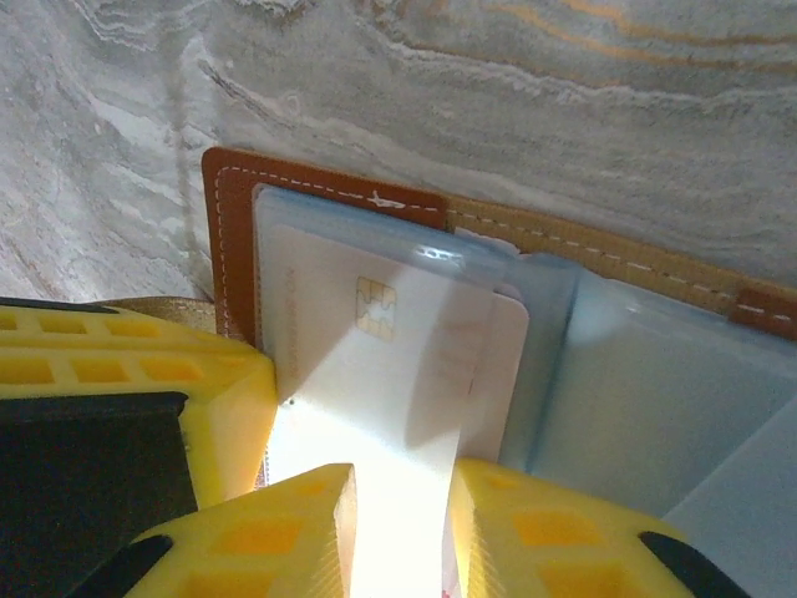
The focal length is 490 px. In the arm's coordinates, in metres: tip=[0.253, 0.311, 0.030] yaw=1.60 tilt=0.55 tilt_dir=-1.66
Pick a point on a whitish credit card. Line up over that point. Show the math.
Whitish credit card: at (374, 360)
Spot straight below the gripper: (417, 469)
Error right in the picture: about -0.009 m
Error up in the picture: about 0.021 m
Picture right, in the arm's axes = (cos(yaw), sin(yaw)) = (cos(1.60), sin(1.60)) = (-0.029, 1.000)
Picture up, in the arm's axes = (-sin(yaw), cos(yaw)) = (-1.000, -0.029)
Move = error right * picture right + error up * picture up = -0.009 * (-0.029, 1.000) + 0.021 * (-1.000, -0.029) = (-0.021, -0.010) m
New position = tip + move = (0.253, 0.311) + (-0.021, -0.010) = (0.232, 0.301) m
Length of the move = sqrt((-0.021)^2 + (-0.010)^2) = 0.023 m
Lined up before the move (within 0.02 m)? 0.023 >= 0.02, so no
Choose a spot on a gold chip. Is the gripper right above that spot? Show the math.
Gold chip: at (376, 305)
Spot straight below the gripper: (417, 469)
Error right in the picture: about -0.008 m
Error up in the picture: about 0.033 m
Picture right, in the arm's axes = (cos(yaw), sin(yaw)) = (cos(1.60), sin(1.60)) = (-0.029, 1.000)
Picture up, in the arm's axes = (-sin(yaw), cos(yaw)) = (-1.000, -0.029)
Move = error right * picture right + error up * picture up = -0.008 * (-0.029, 1.000) + 0.033 * (-1.000, -0.029) = (-0.033, -0.009) m
New position = tip + move = (0.253, 0.311) + (-0.033, -0.009) = (0.220, 0.302) m
Length of the move = sqrt((-0.033)^2 + (-0.009)^2) = 0.034 m
Lined up (within 0.02 m)? 0.034 >= 0.02, so no
